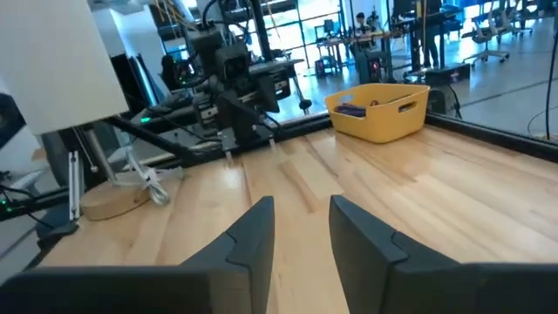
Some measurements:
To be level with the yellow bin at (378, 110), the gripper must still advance 0.410 m.
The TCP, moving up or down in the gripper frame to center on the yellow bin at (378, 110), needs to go 0.042 m down.
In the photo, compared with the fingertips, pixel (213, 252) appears lower.
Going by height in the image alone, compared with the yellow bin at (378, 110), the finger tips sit lower.
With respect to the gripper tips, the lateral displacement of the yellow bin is 0.172 m to the right.
